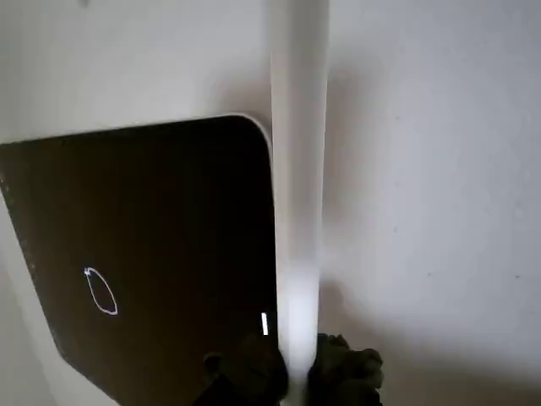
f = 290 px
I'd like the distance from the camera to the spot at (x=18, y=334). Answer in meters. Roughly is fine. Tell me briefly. From the lens, the spot at (x=18, y=334) is about 0.38 m away.
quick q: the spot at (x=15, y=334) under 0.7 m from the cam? yes
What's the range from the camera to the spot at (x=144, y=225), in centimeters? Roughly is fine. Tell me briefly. The distance between the lens and the spot at (x=144, y=225) is 14 cm.
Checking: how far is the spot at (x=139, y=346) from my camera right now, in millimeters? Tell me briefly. In this image, the depth of the spot at (x=139, y=346) is roughly 188 mm.
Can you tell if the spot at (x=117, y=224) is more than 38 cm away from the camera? no
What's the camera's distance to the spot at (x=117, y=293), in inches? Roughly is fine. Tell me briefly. The spot at (x=117, y=293) has a depth from the camera of 7 in.
